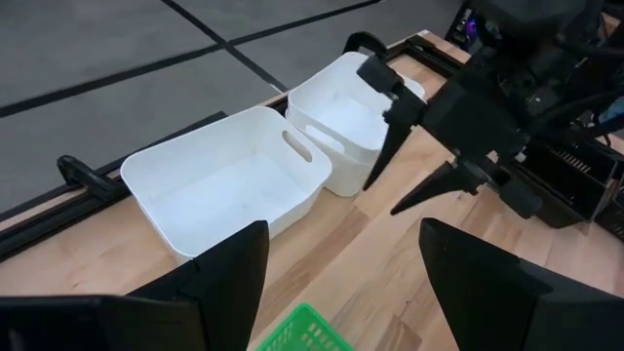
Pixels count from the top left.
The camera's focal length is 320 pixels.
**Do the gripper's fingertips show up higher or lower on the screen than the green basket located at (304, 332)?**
higher

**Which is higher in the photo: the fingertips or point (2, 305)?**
the fingertips

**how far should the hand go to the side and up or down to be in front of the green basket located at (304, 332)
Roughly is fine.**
left: 2 cm / down: 18 cm

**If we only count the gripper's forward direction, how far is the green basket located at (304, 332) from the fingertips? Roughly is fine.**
about 13 cm

